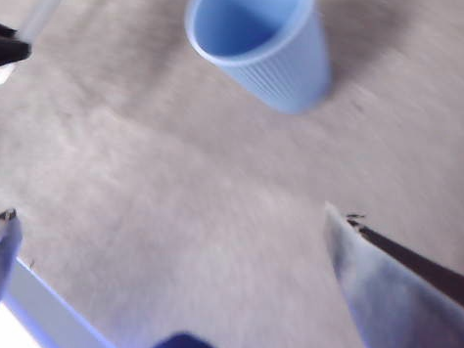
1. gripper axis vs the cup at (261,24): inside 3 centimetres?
No.
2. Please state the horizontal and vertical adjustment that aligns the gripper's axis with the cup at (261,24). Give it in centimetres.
6.7 centimetres to the right, then 2.9 centimetres up.
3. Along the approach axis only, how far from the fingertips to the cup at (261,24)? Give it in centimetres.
23.6 centimetres.
